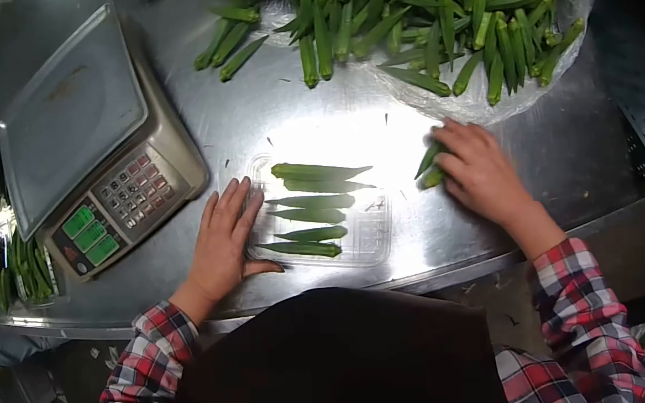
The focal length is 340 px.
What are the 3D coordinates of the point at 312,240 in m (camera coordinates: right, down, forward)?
(-0.015, 0.054, 0.472)

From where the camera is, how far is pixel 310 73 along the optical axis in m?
0.457

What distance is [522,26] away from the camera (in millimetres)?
375

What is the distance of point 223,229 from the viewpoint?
1.356 feet

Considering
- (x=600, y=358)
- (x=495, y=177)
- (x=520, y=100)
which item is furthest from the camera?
(x=520, y=100)

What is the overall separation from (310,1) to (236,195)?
10.85 inches

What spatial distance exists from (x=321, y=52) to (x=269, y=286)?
33.8cm

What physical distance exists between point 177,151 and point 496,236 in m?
0.474

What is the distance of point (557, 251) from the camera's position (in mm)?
315

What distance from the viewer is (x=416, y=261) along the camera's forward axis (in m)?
0.454

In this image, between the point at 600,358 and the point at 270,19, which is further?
the point at 270,19

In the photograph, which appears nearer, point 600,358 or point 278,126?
point 600,358

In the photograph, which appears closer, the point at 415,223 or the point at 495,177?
the point at 495,177

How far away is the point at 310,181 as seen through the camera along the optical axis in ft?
1.495

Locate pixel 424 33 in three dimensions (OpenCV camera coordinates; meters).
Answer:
(0.140, -0.239, 0.428)

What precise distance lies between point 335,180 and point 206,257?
0.651 feet

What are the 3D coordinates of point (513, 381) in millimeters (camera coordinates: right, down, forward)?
(125, 131, 186)

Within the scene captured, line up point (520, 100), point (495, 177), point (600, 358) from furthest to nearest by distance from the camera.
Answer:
point (520, 100) → point (495, 177) → point (600, 358)

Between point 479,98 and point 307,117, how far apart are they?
255mm

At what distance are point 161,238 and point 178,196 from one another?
3.25 inches

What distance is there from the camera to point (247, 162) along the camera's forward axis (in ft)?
1.579

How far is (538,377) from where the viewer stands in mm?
174

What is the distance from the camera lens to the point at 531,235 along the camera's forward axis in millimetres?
340
